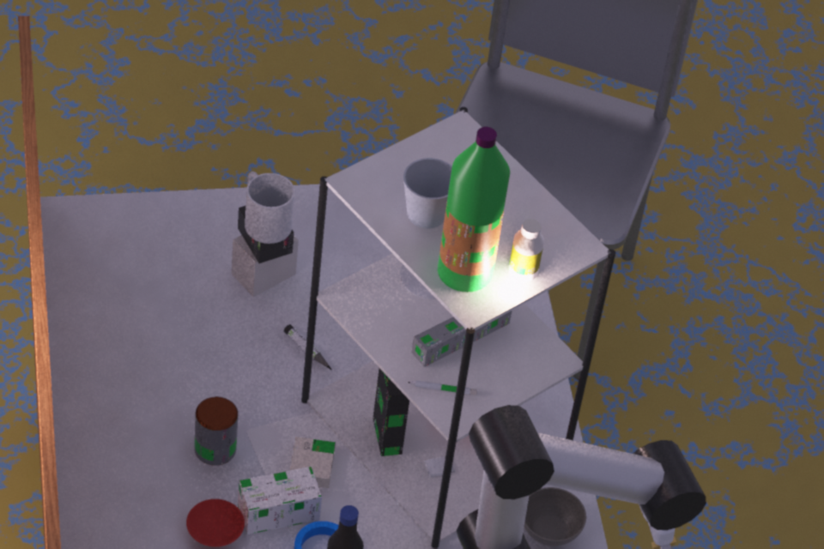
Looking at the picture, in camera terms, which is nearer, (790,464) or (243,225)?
(243,225)

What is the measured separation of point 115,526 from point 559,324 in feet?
5.114

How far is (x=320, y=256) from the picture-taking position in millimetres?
4070

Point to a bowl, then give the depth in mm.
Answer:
(554, 516), 4250 mm

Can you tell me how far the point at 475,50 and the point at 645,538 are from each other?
1.473m

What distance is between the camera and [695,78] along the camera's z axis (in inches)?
236.10

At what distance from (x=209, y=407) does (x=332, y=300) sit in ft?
0.953

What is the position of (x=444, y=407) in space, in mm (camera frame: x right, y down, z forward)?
(53, 219, 4016)

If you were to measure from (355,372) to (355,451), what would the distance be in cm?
17.8

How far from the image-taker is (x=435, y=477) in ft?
14.036

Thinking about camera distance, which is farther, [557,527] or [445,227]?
[557,527]

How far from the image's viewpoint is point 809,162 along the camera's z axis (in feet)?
19.162

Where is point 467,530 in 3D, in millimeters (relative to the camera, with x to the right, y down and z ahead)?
(90, 416, 3951)

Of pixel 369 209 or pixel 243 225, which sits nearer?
pixel 369 209

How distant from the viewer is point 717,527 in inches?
201.23

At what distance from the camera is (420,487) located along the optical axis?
426.1 cm

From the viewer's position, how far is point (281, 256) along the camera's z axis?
4.462m

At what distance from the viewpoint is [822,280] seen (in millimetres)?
5594

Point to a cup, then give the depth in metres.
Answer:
(427, 191), 3.908 metres
